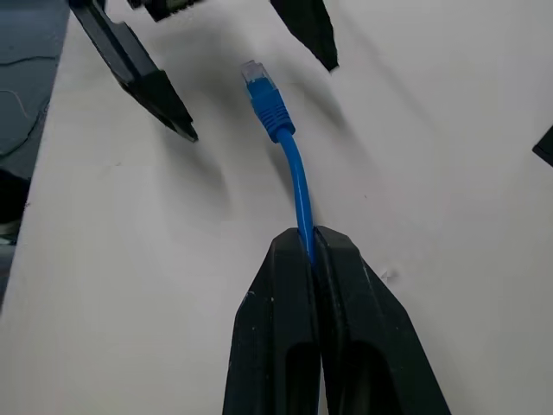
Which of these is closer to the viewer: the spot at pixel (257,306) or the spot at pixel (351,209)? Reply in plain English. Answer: The spot at pixel (257,306) is in front.
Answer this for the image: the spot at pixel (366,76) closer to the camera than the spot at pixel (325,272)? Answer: no
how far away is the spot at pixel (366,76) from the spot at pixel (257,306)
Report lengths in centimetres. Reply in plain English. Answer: My estimate is 19.0 centimeters.
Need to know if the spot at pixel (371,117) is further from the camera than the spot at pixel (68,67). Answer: no
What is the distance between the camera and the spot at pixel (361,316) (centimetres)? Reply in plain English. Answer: Roughly 6.3 centimeters from the viewpoint.
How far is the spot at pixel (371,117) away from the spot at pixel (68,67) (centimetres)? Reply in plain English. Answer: Just about 20.3 centimeters.
